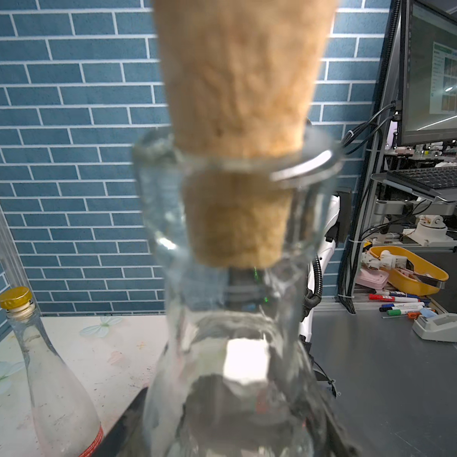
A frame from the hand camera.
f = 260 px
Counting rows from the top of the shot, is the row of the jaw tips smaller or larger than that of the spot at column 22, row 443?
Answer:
Smaller.
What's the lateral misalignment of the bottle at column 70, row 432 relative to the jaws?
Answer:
0.229 m left.
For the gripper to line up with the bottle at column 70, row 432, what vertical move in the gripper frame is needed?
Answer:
0.294 m down.
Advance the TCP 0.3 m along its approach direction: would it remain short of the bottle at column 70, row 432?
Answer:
No.
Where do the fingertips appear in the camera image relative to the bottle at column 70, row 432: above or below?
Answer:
Above.
